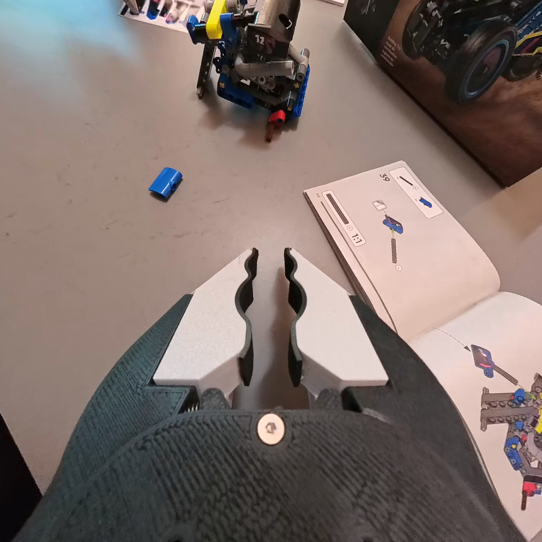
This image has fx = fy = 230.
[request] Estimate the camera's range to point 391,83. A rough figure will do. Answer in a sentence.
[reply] Point 391,83 has a depth from the camera of 24 cm.
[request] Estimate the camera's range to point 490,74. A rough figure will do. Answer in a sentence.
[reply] Point 490,74 has a depth from the camera of 18 cm.
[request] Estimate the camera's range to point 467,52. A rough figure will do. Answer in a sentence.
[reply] Point 467,52 has a depth from the camera of 18 cm.
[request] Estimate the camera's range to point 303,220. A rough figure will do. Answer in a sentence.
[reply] Point 303,220 has a depth from the camera of 18 cm.
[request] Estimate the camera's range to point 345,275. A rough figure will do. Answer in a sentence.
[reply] Point 345,275 has a depth from the camera of 17 cm.
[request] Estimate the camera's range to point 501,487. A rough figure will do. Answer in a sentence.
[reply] Point 501,487 has a depth from the camera of 13 cm.
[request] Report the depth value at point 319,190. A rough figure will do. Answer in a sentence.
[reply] In this image, the depth of point 319,190 is roughly 19 cm.
